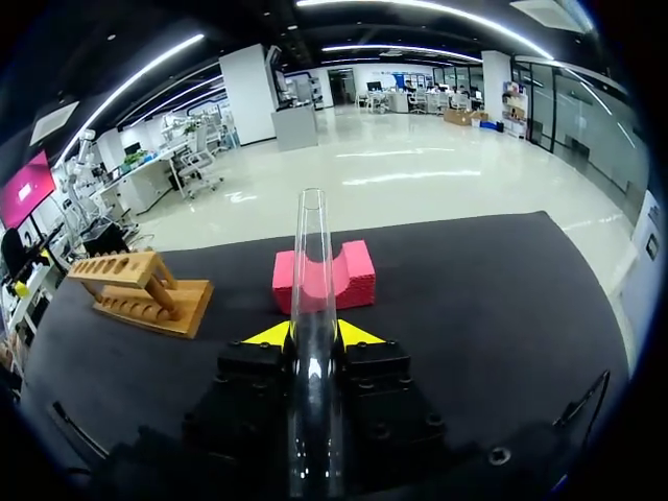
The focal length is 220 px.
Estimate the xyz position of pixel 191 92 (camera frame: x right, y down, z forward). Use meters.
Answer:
(-3.612, -4.225, 4.297)

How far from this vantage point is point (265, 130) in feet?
14.298

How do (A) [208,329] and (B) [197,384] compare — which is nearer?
(B) [197,384]

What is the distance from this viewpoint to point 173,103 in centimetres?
440.7

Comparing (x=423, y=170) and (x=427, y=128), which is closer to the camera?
(x=423, y=170)

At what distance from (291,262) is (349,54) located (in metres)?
6.939

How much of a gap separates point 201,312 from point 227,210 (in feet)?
7.174

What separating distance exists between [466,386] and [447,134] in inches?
184.00

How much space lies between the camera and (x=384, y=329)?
0.162m

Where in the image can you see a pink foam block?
(358, 282)

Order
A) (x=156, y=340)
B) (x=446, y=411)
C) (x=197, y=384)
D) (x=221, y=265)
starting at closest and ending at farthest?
(x=446, y=411) < (x=197, y=384) < (x=156, y=340) < (x=221, y=265)

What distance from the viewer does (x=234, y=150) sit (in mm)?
4469

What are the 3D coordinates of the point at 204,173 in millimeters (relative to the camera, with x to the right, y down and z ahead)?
(-1812, -1080, 2974)

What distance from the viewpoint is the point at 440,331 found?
0.149m

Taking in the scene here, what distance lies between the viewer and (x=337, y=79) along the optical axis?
504.4cm

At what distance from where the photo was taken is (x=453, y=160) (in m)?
2.479

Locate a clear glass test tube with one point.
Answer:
(310, 260)

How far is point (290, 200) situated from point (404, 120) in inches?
164.23

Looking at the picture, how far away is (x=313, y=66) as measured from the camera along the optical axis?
472.8 centimetres
